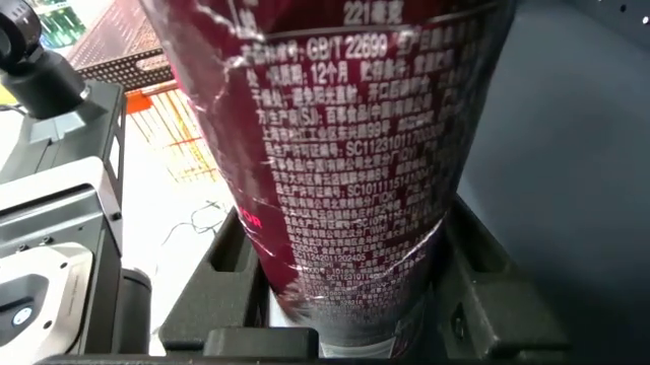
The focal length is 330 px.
Question: From where this photo was taken, how far away is pixel <561, 126>?
Answer: ~22.3 centimeters.

Question: please estimate depth for pixel <634, 207>
Answer: ~17.8 centimeters.

Question: Checking: how far is pixel <549, 211> from pixel <115, 153>?
Answer: ~49.6 centimeters.

Question: Check: pixel <79, 149> nearer than 80 centimeters to camera?
Answer: Yep.

